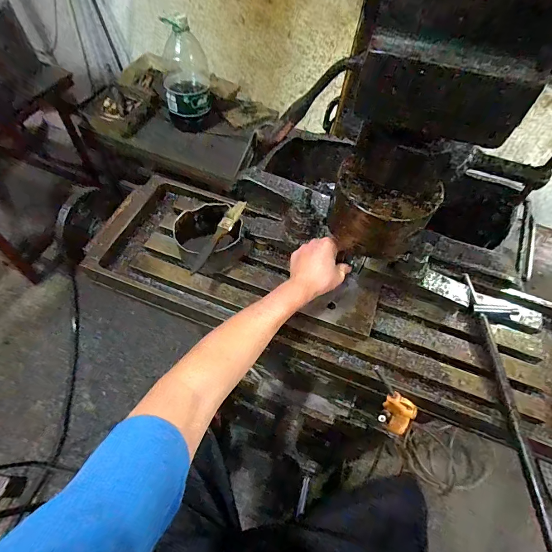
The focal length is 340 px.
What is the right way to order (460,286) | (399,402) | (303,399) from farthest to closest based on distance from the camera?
1. (303,399)
2. (460,286)
3. (399,402)

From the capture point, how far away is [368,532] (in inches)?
20.51

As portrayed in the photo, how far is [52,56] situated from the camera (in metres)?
1.637

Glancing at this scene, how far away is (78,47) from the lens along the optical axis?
66.93 inches

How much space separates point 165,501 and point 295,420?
39.5cm

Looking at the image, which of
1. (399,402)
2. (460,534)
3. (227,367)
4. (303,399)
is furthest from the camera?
(460,534)

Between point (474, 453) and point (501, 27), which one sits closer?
point (501, 27)

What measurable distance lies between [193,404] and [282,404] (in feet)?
1.126

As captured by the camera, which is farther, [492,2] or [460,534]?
[460,534]

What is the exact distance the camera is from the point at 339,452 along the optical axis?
94.8 cm

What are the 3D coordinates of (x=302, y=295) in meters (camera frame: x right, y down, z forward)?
(0.034, 0.029, 0.455)

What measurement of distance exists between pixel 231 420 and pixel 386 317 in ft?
2.616

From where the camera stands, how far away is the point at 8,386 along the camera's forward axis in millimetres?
1250

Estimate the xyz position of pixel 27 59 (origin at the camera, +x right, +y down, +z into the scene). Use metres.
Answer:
(-0.862, -0.744, 1.188)

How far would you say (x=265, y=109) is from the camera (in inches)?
59.47

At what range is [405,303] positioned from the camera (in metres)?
0.561

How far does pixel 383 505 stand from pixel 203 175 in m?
0.928

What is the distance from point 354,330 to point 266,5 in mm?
1444

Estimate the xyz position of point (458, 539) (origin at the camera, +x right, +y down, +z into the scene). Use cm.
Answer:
(60.7, 88.1, 112.2)

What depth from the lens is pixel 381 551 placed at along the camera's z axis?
50.1 cm

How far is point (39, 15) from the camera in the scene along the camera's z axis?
5.066 feet

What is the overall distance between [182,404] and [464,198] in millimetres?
658

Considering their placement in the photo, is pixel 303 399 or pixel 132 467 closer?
pixel 132 467
